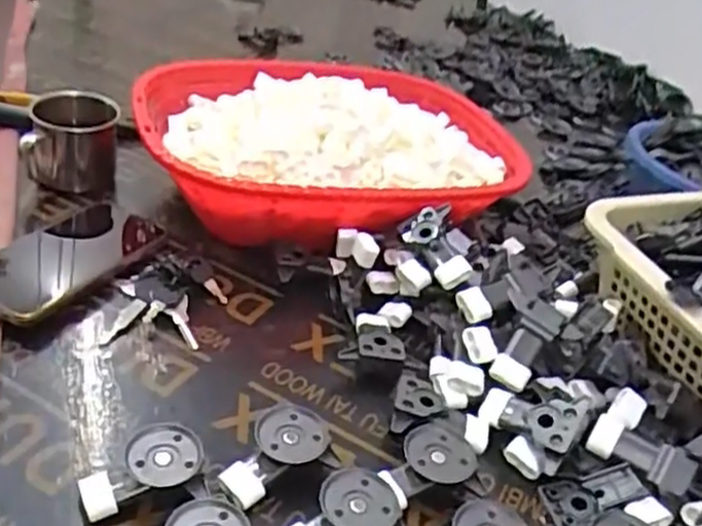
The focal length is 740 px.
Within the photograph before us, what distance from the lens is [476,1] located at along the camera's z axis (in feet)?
4.539

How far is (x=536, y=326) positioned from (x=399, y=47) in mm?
706

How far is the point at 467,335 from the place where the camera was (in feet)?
1.762

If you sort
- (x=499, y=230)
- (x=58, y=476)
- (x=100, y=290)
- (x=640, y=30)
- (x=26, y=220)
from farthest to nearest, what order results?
1. (x=640, y=30)
2. (x=499, y=230)
3. (x=26, y=220)
4. (x=100, y=290)
5. (x=58, y=476)

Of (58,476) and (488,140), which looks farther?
(488,140)

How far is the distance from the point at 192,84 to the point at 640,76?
69.4cm

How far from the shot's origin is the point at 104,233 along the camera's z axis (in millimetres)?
678

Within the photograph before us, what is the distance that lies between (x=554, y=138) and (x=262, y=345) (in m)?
0.600

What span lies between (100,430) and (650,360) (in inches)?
15.05

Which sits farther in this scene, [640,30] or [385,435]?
[640,30]

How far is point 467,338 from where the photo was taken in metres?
0.537

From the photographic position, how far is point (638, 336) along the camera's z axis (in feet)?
1.805

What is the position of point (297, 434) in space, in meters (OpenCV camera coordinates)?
(-0.032, 0.102, 0.444)

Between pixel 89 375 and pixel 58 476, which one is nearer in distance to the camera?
pixel 58 476

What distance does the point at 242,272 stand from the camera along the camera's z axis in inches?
23.20

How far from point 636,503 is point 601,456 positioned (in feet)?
0.111

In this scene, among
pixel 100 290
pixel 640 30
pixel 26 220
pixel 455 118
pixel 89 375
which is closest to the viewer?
pixel 89 375

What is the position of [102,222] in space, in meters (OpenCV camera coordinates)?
(-0.225, -0.037, 0.662)

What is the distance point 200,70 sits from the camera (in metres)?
0.707

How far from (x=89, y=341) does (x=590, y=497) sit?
34.4cm

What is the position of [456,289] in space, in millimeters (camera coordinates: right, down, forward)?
(79, 20, 560)

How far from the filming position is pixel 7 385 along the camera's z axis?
0.461 metres

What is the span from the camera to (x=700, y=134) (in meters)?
0.834
